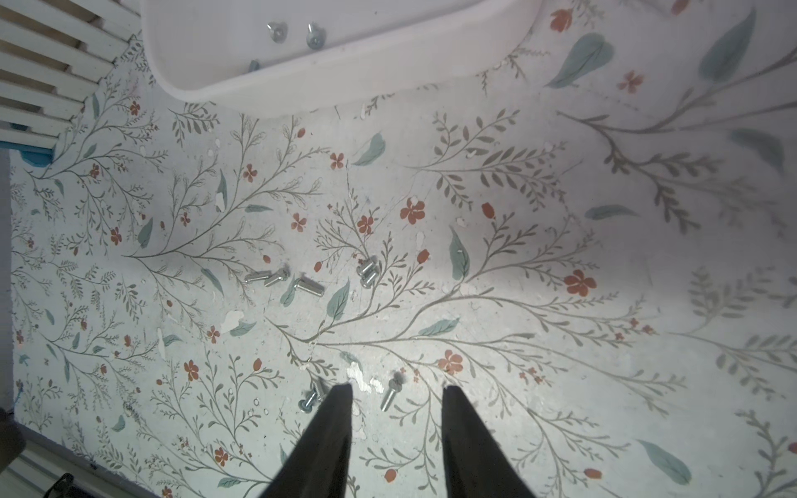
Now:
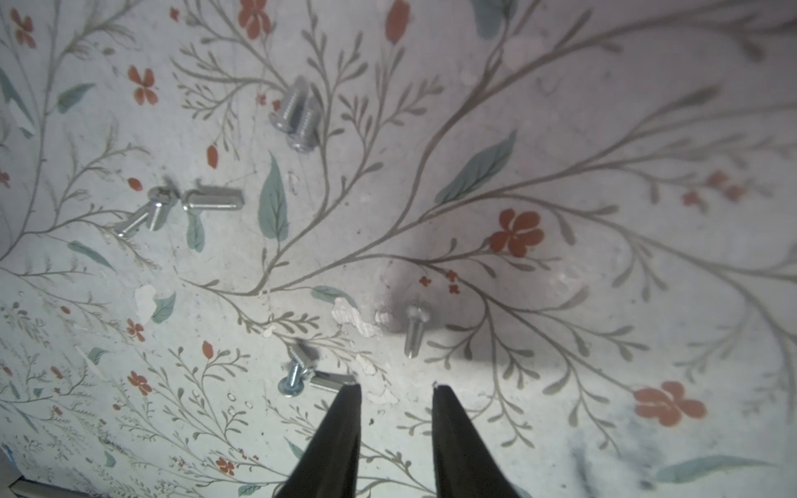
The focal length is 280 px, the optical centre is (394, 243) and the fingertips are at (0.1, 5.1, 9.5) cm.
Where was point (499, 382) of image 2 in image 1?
[426, 443]
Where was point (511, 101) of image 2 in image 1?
[459, 306]
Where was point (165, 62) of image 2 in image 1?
[315, 219]
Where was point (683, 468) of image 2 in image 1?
out of view
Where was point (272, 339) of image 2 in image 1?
[304, 372]
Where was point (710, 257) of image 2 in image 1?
[528, 406]
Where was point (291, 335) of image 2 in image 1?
[317, 374]
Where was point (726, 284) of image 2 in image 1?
[534, 422]
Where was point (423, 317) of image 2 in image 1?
[396, 389]
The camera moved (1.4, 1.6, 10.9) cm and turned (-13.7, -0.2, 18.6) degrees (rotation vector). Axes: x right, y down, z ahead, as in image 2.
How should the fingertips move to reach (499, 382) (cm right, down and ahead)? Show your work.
Same point in image 1: (426, 443)
Lens distortion: small, but non-square pixels can throw off triangulation
Depth: about 11.1 cm
Right of the camera: about 4.2 cm
Down from the camera: about 5.1 cm
Offset = (right, down, depth) - fingertips = (4.2, 5.1, 11.1) - (0.1, 5.1, 9.5) = (4.1, 0.0, 1.6) cm
Between the fingers? maybe
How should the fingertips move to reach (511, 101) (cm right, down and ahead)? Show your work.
Same point in image 1: (459, 306)
Lens distortion: small, but non-square pixels can throw off triangulation
Depth: about 7.9 cm
Right of the camera: about 3.3 cm
Down from the camera: about -3.7 cm
Offset = (right, down, depth) - fingertips = (3.3, -3.7, 7.9) - (0.1, 5.1, 9.5) = (3.2, -8.8, -1.6) cm
Between the fingers? no
